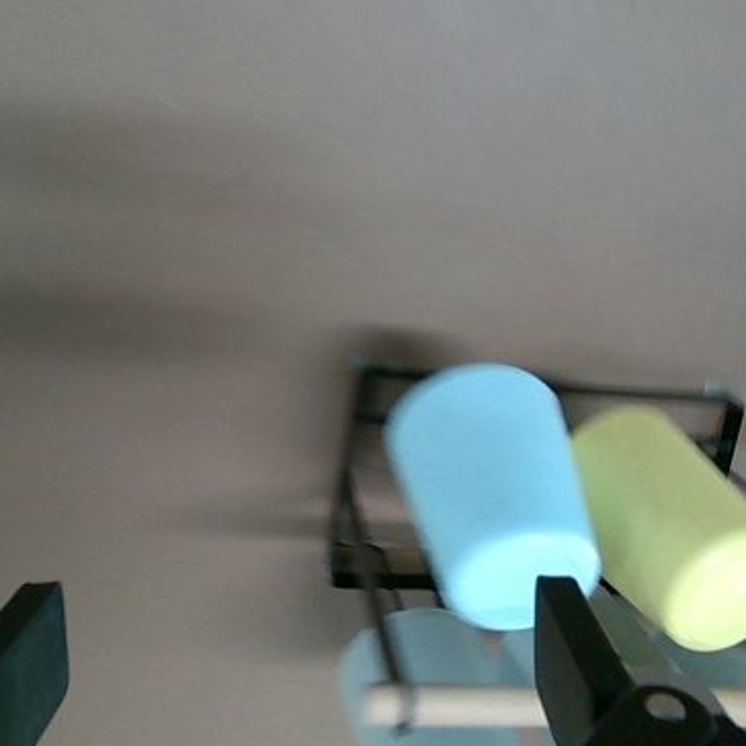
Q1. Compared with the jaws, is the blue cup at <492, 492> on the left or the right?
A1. right

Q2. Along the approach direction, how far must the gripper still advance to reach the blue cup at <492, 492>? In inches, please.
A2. 5.4 inches

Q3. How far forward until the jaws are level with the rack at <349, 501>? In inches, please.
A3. 10.5 inches

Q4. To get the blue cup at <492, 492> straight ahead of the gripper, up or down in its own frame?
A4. down

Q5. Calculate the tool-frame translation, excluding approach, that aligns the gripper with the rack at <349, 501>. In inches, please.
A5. right by 0.3 inches, then down by 3.0 inches

